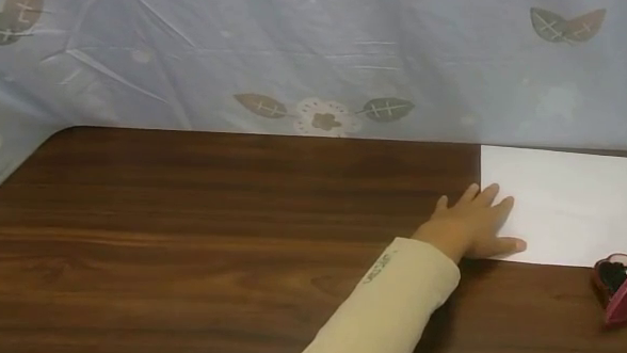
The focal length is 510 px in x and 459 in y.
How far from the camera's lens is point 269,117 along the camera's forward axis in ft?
2.400

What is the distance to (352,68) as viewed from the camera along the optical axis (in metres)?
0.631

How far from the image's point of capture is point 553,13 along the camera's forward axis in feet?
1.675

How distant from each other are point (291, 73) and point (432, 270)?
350mm

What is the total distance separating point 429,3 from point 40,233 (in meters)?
0.503

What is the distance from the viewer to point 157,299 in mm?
576

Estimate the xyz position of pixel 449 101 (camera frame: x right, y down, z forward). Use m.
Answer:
(0.176, -0.106, 0.653)

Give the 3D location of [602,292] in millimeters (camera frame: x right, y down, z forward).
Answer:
(294, 137, 504)

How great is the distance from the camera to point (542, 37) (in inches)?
21.25

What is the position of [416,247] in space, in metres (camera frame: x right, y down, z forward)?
(0.087, 0.066, 0.441)

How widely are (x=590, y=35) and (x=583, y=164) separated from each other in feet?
0.794

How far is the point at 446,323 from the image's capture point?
1.707ft

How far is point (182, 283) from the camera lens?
58.6cm

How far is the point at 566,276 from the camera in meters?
0.534

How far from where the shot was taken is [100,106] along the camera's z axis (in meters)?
0.752
